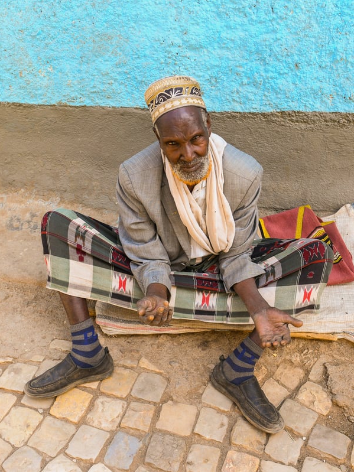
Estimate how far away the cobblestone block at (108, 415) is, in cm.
235.0
